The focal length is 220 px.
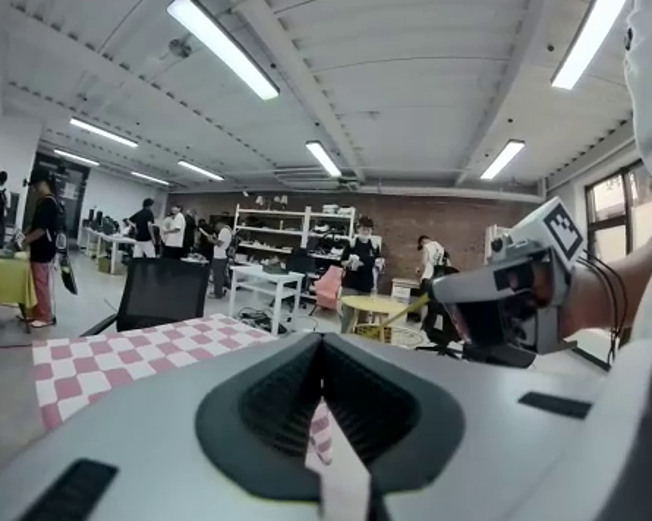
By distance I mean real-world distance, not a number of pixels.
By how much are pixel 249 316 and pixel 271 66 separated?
3.083 metres

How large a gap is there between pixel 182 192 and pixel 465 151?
7.082 meters

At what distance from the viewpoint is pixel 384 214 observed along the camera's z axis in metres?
4.573

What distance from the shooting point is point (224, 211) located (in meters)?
5.257

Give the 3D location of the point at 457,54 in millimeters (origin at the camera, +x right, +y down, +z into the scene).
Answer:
(1189, -1713, 1263)

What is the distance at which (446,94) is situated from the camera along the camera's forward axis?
5.931 ft

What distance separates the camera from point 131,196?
15.259 ft

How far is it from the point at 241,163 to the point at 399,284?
4307 mm

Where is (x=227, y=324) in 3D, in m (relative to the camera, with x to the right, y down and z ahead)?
(-0.446, 0.304, 0.964)

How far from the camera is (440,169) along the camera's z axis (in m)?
3.385

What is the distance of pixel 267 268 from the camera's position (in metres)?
2.827

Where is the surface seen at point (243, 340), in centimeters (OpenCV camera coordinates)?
(-32.1, 32.6, 84.1)

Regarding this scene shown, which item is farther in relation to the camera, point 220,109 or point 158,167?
point 158,167

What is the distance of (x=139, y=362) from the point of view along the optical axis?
1.672 feet

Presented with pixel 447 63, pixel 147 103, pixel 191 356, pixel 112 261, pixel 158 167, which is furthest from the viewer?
pixel 158 167

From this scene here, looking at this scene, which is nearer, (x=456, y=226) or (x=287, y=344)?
(x=287, y=344)

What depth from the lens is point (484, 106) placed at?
1.829m

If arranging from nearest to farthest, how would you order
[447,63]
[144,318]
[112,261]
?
[144,318]
[447,63]
[112,261]

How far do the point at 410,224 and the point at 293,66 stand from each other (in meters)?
3.682

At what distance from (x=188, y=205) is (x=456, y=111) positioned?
6.594 metres

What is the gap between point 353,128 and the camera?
2.783 metres

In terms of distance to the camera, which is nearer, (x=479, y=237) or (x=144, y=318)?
(x=144, y=318)

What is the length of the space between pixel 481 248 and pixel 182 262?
4.877 meters
